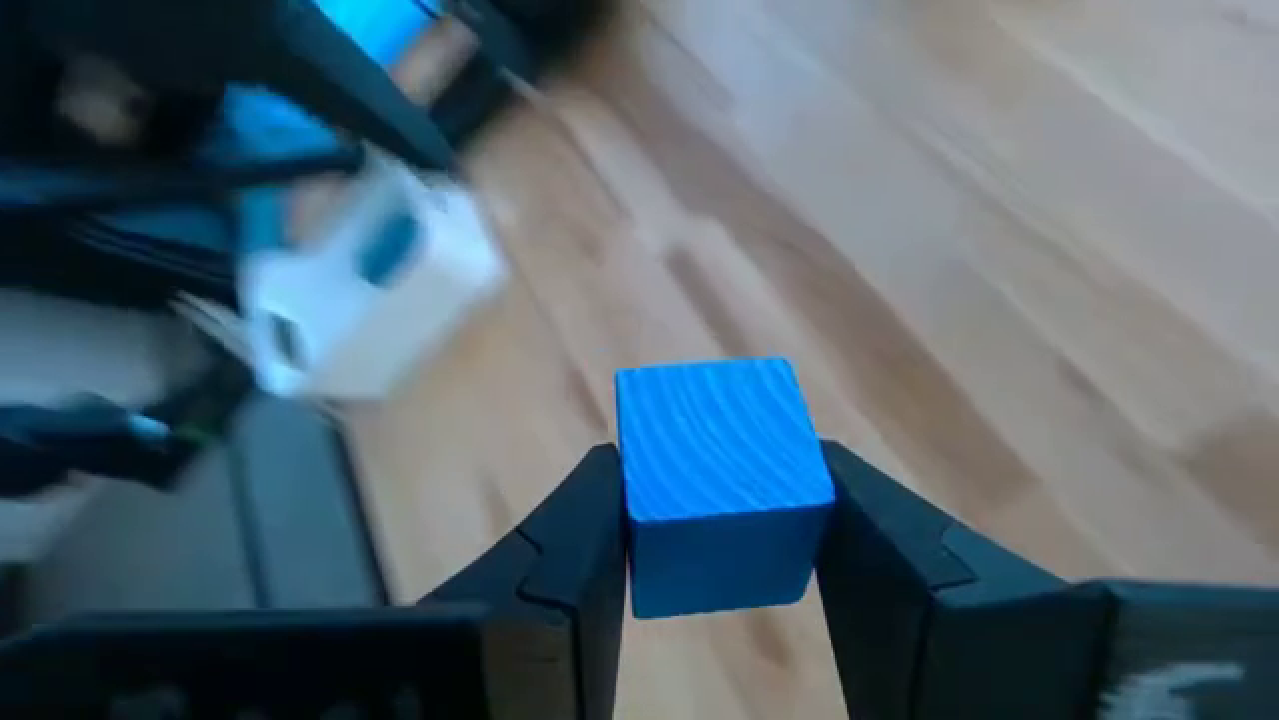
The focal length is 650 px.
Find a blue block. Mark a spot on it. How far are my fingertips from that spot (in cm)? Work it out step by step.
Where the fingertips would meet: pixel (713, 473), depth ≈ 10.9 cm
Blue block: pixel (726, 477), depth ≈ 9.1 cm
Ahead = object depth − fingertip depth = 9.1 − 10.9 = -1.8 cm
Right of the fingertips ≈ 0.0 cm
Down from the fingertips ≈ -0.3 cm
Total distance = √(ahead² + right² + down²) = √((-1.8)² + 0.0² + (-0.3)²) = 1.8 cm
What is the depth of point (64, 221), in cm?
44.4
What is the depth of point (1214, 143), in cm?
27.9
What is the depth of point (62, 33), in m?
0.134
